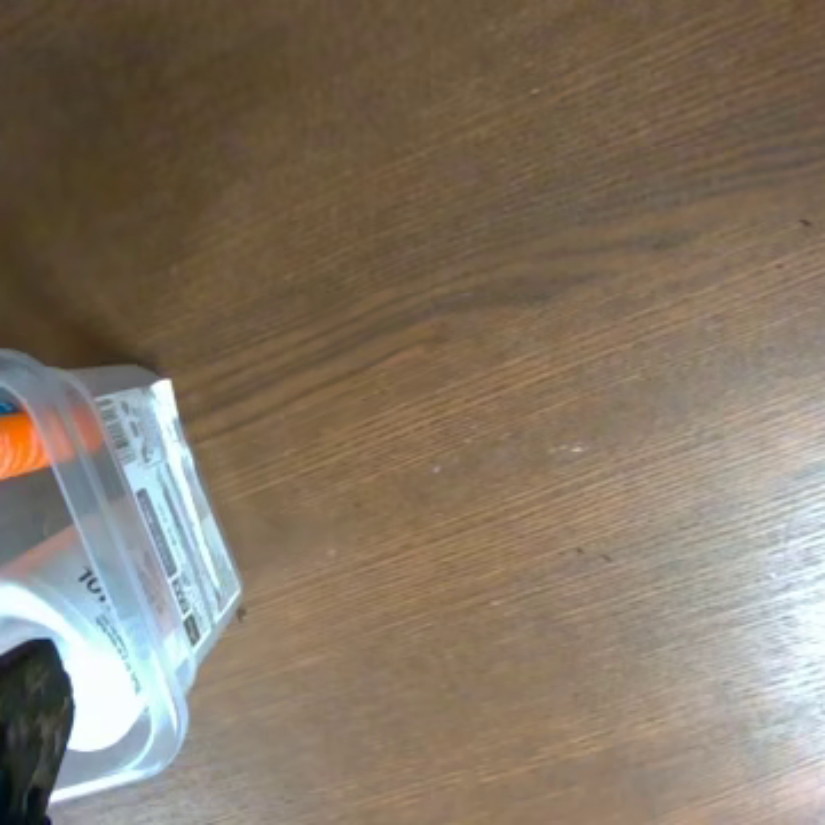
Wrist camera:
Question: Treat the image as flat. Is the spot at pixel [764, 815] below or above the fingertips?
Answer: In the image, the spot at pixel [764, 815] is below the fingertips.

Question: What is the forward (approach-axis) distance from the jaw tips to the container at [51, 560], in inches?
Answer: Around 4.6 in forward.

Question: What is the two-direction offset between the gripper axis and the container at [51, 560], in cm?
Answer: Go 11.7 cm left and 6.8 cm down.

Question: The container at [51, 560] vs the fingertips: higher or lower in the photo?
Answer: The container at [51, 560] is higher in the photo.

